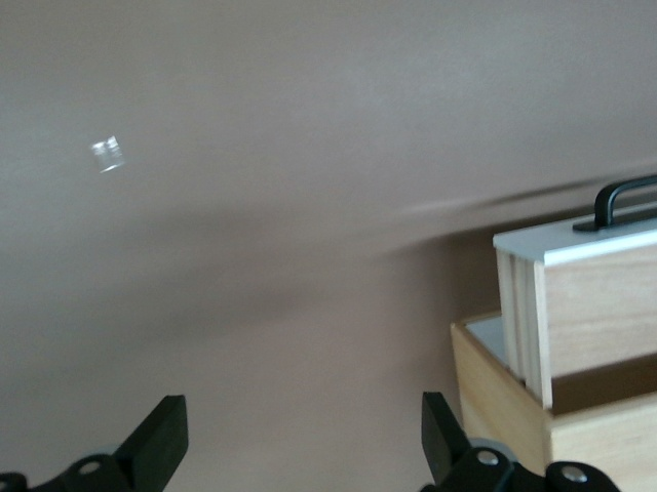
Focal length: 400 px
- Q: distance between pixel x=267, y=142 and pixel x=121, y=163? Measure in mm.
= 153
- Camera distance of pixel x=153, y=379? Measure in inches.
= 18.9
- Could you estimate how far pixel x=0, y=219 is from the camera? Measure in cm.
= 41.4
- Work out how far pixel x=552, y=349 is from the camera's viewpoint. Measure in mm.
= 384
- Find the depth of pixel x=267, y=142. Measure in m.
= 0.422
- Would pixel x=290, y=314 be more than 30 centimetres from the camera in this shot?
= Yes.
